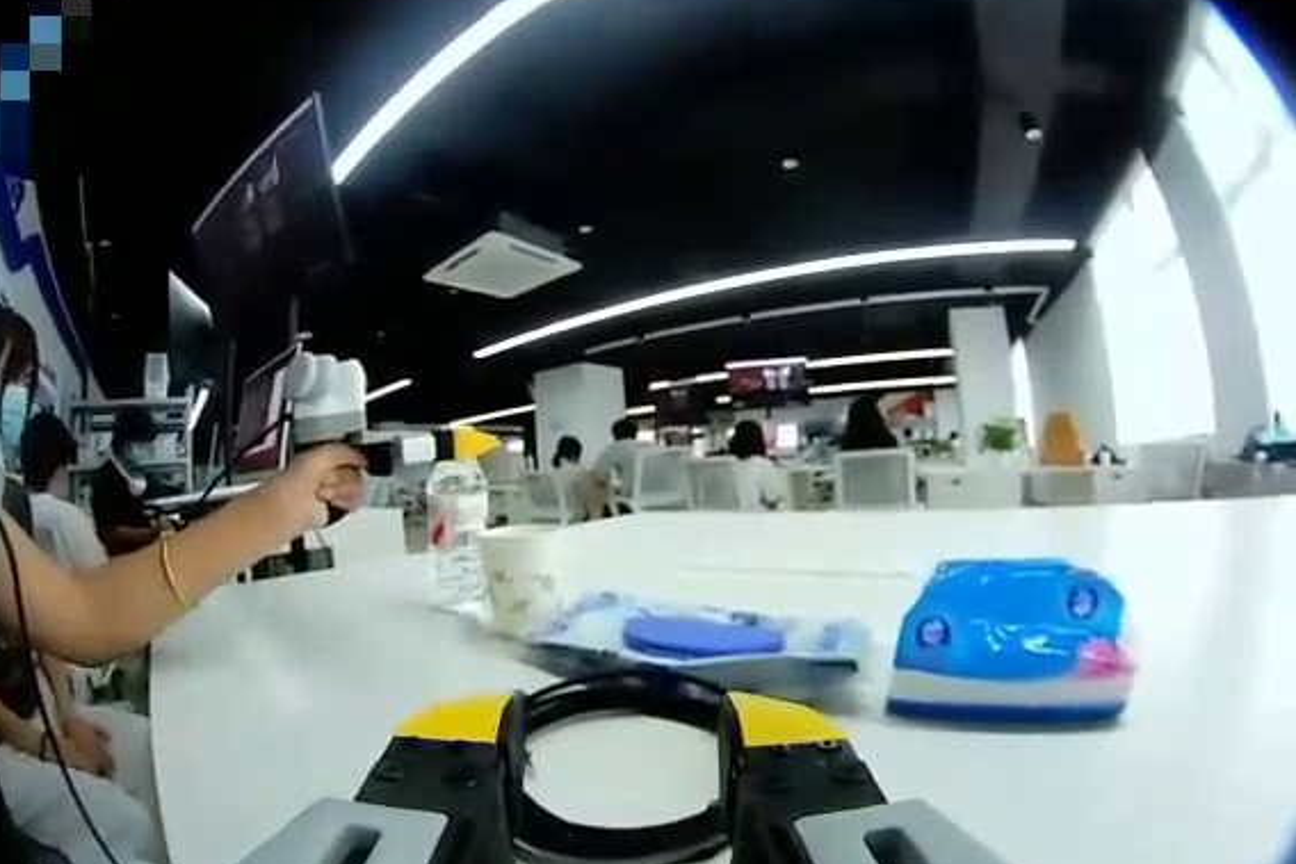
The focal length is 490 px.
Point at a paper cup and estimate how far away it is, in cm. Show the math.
Location: (519, 555)
Endpoints: (486, 581), (559, 578)
Size in the image = sqrt((559 - 486)**2 + (581 - 578)**2) = 73 px
Physical size ~ 5.7 cm
Distance from the camera = focal length * physical size / size in the image = 490 * 5.7 / 73 = 38.3 cm
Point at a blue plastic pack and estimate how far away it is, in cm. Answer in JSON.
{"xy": [1002, 637], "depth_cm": 16.4}
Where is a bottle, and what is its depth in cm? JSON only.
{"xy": [459, 486], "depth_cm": 43.5}
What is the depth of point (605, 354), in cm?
528.3
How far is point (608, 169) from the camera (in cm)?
270.5
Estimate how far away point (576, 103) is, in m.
2.030
